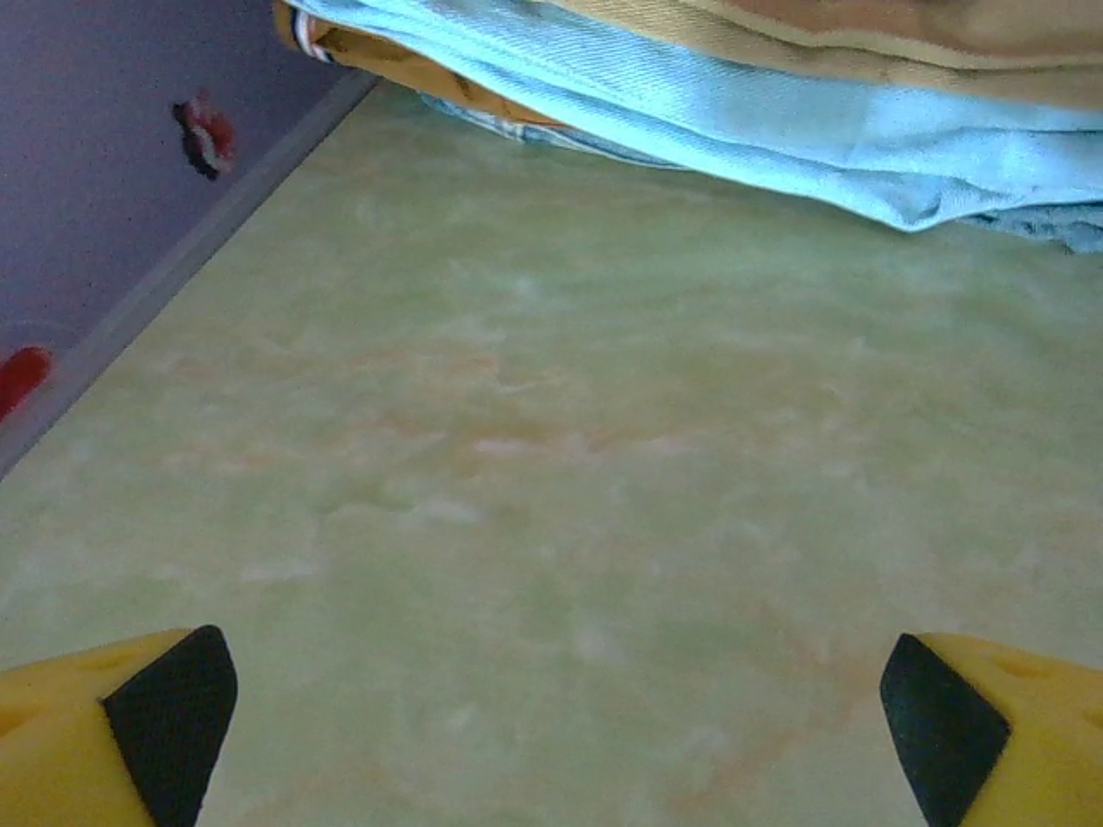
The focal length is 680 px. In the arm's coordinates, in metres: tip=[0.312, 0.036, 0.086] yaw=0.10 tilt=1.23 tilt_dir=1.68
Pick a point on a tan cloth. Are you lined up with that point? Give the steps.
Tan cloth: pixel (897, 35)
Going straight down, the gripper lands at: (573, 758)
Gap right in the image ≈ 0.095 m
Gap up in the image ≈ 0.166 m
Image right, in the arm's axes = (cos(yaw), sin(yaw)) = (cos(0.10), sin(0.10)) = (0.995, 0.100)
Image up, in the arm's axes = (-sin(yaw), cos(yaw)) = (-0.100, 0.995)
Move = gap right * image right + gap up * image up = 0.095 * (0.995, 0.100) + 0.166 * (-0.100, 0.995) = (0.078, 0.175) m
Goal = tip + move = (0.312, 0.036) + (0.078, 0.175) = (0.390, 0.211) m
Length of the move = sqrt(0.078^2 + 0.175^2) = 0.192 m
Lined up (within 0.02 m)? 0.192 >= 0.02, so no
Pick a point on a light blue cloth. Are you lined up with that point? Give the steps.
Light blue cloth: pixel (741, 121)
Going straight down, the gripper lands at: (573, 758)
Gap right in the image ≈ 0.058 m
Gap up in the image ≈ 0.178 m
Image right, in the arm's axes = (cos(yaw), sin(yaw)) = (cos(0.10), sin(0.10)) = (0.995, 0.100)
Image up, in the arm's axes = (-sin(yaw), cos(yaw)) = (-0.100, 0.995)
Move = gap right * image right + gap up * image up = 0.058 * (0.995, 0.100) + 0.178 * (-0.100, 0.995) = (0.040, 0.183) m
Goal = tip + move = (0.312, 0.036) + (0.040, 0.183) = (0.352, 0.219) m
Length of the move = sqrt(0.040^2 + 0.183^2) = 0.187 m
Lined up (within 0.02 m)? 0.187 >= 0.02, so no
